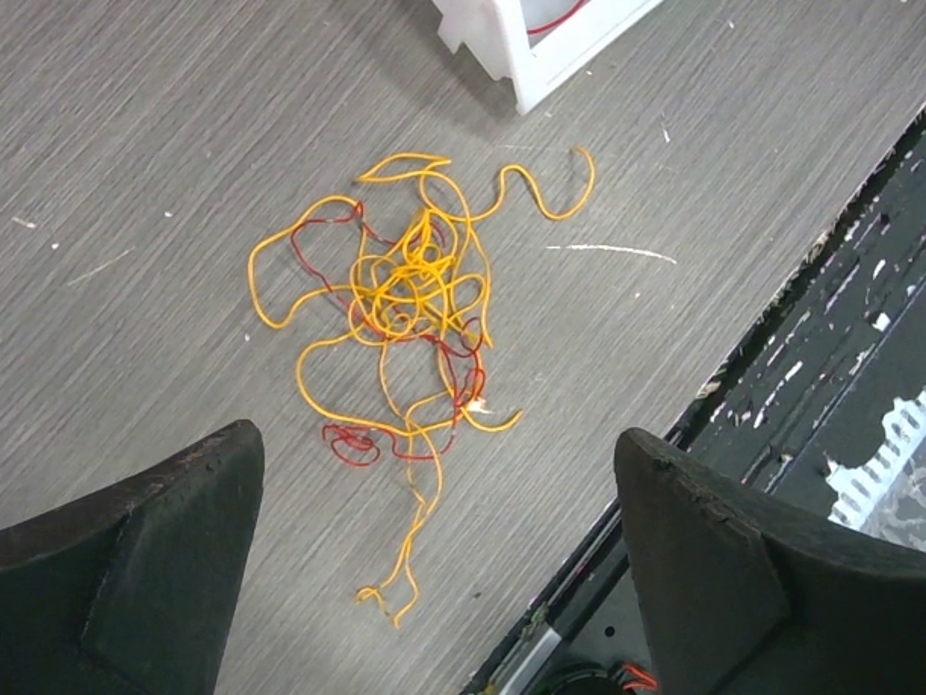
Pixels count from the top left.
sideways alignment to the white bin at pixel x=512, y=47:
3 cm to the right
fingertip advance needed to reach the white bin:
22 cm
